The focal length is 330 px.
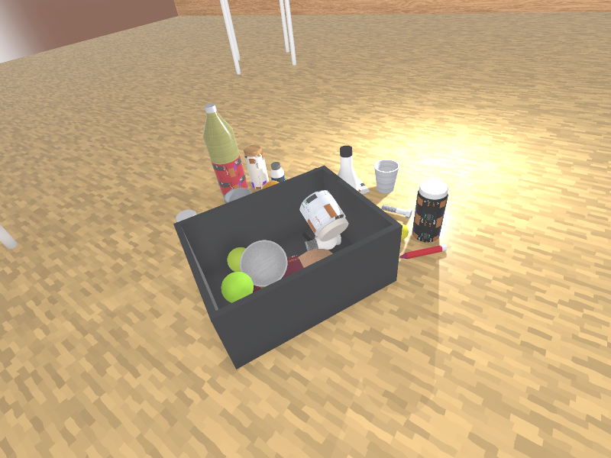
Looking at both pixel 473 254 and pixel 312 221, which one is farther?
pixel 473 254

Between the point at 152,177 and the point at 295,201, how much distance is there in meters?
0.70

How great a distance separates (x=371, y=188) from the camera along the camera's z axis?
105.4cm

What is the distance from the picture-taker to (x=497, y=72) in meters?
1.70

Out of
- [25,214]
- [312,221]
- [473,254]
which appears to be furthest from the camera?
[25,214]

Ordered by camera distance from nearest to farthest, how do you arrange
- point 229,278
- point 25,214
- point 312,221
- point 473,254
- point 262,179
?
point 229,278 < point 312,221 < point 473,254 < point 262,179 < point 25,214

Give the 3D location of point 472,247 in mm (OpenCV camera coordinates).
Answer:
(415, 46, 819)

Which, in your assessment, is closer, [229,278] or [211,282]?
[229,278]

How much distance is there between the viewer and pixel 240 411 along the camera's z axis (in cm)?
58.8

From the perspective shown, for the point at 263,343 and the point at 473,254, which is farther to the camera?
the point at 473,254

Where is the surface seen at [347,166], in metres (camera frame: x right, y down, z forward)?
(0.104, -0.153, 0.811)

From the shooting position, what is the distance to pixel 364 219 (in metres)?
0.76

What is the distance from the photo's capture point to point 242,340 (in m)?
0.61

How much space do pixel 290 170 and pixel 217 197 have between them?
27.7 cm

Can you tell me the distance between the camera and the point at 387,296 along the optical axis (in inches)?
29.04

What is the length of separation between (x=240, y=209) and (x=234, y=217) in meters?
0.02

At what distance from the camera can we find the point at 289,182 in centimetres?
82.3

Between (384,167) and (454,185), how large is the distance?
0.22 metres

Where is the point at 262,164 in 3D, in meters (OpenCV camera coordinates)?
(-0.139, -0.209, 1.066)

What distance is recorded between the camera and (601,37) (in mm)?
1947

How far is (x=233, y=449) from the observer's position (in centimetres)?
54.4

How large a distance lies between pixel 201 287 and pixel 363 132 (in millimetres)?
1012

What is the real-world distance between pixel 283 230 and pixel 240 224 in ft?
0.43
